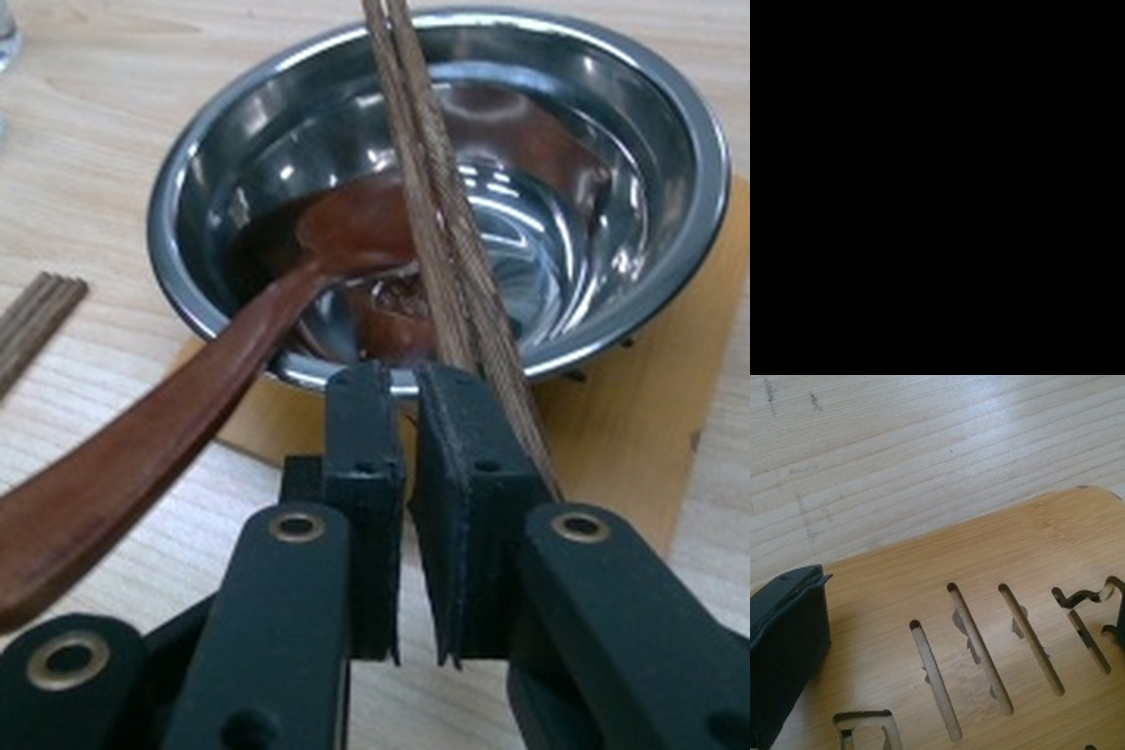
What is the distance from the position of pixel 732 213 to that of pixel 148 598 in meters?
0.195

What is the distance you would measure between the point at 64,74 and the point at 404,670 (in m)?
0.303

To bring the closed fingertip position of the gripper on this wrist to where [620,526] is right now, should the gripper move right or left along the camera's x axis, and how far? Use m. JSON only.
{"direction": "right", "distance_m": 0.022}

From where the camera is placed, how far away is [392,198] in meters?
0.200

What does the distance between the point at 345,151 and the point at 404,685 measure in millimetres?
152

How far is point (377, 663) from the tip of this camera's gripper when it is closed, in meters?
0.067

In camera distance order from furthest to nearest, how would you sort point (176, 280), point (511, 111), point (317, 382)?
point (511, 111) > point (176, 280) > point (317, 382)

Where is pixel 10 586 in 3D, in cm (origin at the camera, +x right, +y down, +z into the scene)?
(-4.2, 2.4, 7.6)

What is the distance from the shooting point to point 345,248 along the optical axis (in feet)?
0.588

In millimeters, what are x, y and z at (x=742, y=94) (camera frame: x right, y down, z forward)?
(125, -96, 237)

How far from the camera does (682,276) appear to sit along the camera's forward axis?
0.441 feet

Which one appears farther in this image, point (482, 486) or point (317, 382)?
point (317, 382)

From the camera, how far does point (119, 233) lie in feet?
0.789

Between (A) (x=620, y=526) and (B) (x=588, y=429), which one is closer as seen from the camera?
(A) (x=620, y=526)

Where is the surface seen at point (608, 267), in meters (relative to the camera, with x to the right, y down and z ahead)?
(0.058, -0.027, 0.173)

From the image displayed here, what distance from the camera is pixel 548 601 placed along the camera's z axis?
0.065 meters

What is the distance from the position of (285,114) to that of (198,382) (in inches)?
4.55

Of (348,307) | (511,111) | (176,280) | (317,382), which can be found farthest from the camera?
(511,111)

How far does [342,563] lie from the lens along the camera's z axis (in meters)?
0.065

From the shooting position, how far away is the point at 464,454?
0.079 metres

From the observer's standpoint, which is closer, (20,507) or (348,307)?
(20,507)

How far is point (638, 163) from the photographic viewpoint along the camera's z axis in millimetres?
174

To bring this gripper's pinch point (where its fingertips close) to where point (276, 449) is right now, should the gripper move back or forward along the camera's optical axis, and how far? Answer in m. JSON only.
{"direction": "forward", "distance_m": 0.066}

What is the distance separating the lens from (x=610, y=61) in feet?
0.585

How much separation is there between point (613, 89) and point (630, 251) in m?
0.046

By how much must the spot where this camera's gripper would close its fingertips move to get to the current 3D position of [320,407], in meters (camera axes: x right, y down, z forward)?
(-0.018, 0.002, 0.070)

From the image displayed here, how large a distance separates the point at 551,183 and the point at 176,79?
18.3 cm
